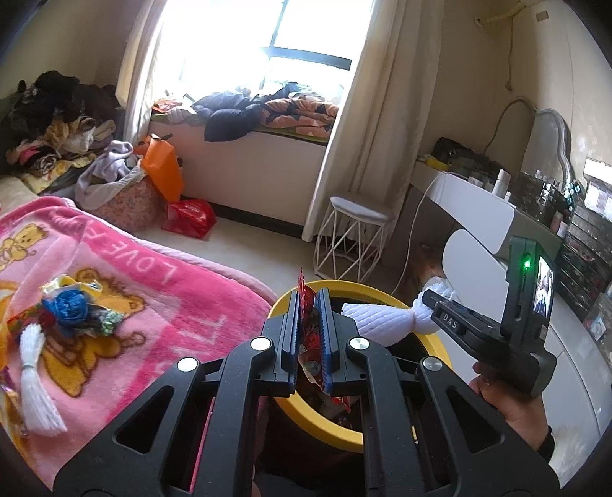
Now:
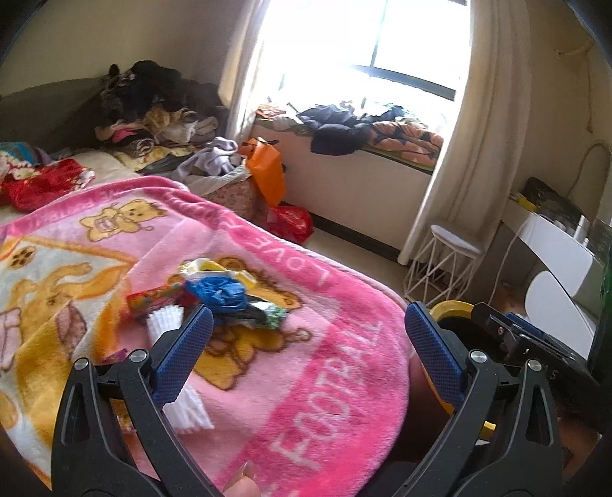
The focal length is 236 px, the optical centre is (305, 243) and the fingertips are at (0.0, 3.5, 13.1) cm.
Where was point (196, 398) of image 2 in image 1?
[51, 405]
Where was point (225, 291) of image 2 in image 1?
[69, 304]
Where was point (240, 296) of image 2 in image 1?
[79, 306]
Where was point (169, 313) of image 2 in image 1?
[29, 332]
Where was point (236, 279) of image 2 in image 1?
[82, 290]
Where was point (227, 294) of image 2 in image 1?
[70, 307]
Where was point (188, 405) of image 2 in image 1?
[46, 410]
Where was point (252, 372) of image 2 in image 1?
[93, 380]
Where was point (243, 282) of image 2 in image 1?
[87, 293]
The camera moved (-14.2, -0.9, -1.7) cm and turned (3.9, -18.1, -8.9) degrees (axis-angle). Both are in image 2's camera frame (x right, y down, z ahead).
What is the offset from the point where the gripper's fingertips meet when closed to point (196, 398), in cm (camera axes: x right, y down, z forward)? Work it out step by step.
Same point in image 1: (51, 405)
Lens distortion: too large to triangulate
Estimated depth ≈ 15.9 cm
Right of the camera ≈ -9.7 cm
Down from the camera ≈ 13.8 cm
Offset = (right, down, depth) − fingertips = (-9.7, 13.8, 15.9) − (0.0, 3.5, 13.1) = (-9.7, 10.3, 2.8) cm
If I closed now, would that point be between the fingertips? no
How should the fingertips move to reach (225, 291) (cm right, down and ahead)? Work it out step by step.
Same point in image 1: (69, 304)
Lens distortion: too large to triangulate
Estimated depth ≈ 27.2 cm
Right of the camera ≈ -9.8 cm
Down from the camera ≈ 5.8 cm
Offset = (right, down, depth) − fingertips = (-9.8, 5.8, 27.2) − (0.0, 3.5, 13.1) = (-9.8, 2.3, 14.1) cm
If I closed now, would that point be between the fingertips? no
